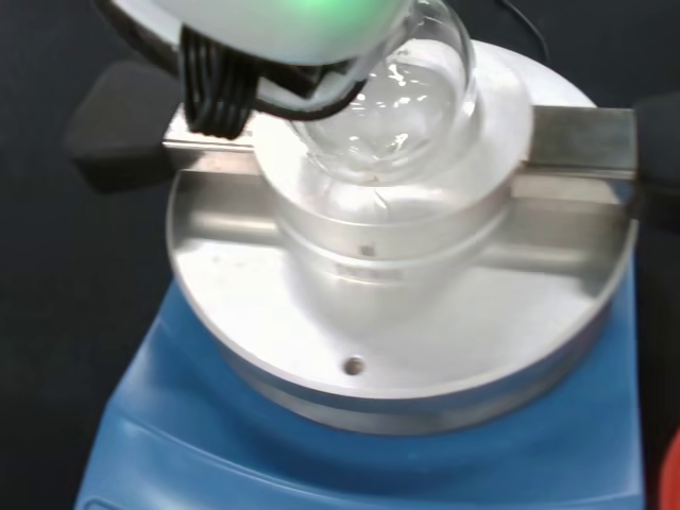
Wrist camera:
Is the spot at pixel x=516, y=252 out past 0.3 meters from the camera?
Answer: no
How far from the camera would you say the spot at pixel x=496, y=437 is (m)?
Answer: 0.190
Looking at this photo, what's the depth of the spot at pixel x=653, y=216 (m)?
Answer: 0.170
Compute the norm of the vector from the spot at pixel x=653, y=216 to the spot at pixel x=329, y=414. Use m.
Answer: 0.103
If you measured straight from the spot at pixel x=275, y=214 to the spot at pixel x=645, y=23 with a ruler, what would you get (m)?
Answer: 0.285
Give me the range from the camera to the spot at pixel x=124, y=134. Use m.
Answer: 0.196
